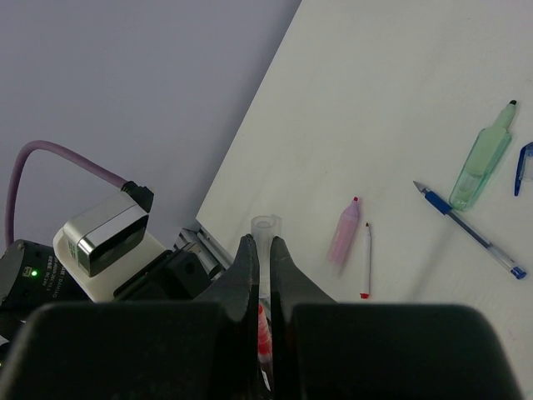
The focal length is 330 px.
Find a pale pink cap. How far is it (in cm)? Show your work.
Pixel: (344, 233)
Edges: (335, 264), (357, 196)
Size in pixels = √((357 - 335)² + (264 - 196)²) = 71 px
Actual size ≈ 8.9 cm
Distance from the camera = focal length × actual size / size in pixels = 330 × 8.9 / 71 = 41.4 cm
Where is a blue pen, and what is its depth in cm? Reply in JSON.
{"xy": [466, 227], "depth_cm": 30.5}
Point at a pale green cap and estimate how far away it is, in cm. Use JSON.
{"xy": [481, 162], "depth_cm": 30.6}
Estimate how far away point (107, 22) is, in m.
0.553
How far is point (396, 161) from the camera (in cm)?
38.8
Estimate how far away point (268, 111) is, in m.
0.640
